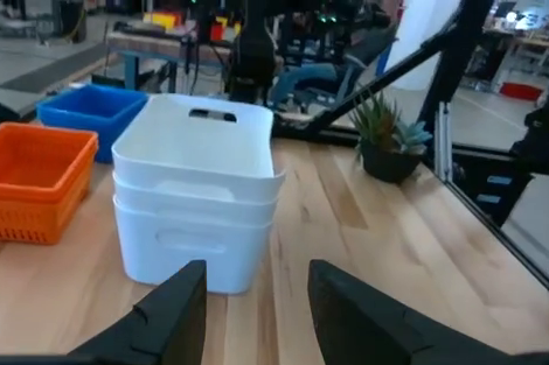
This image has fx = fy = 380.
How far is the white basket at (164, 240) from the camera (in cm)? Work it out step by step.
Physical span ≈ 12.4 cm
Edge pixels: (119, 238), (260, 263)
Apparent span = √((260 - 119)² + (263 - 238)²) = 143 px
Distance = focal length · physical span / apparent span = 380 · 12.4 / 143 = 33.0 cm
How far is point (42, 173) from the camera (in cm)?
47.5
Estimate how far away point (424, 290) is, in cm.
39.9
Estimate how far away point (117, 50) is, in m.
1.726
